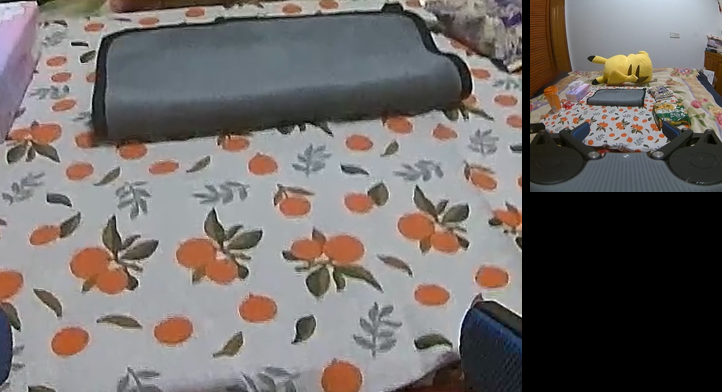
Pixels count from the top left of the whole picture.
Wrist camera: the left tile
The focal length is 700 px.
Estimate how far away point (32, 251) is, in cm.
42.4
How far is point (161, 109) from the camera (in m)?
0.525
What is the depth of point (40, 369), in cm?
34.6
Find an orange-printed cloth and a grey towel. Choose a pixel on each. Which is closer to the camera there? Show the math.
Orange-printed cloth: pixel (234, 248), depth ≈ 42.8 cm
Grey towel: pixel (272, 81), depth ≈ 56.0 cm
Compare the depths: 42.8 < 56.0
Closer to the camera: orange-printed cloth
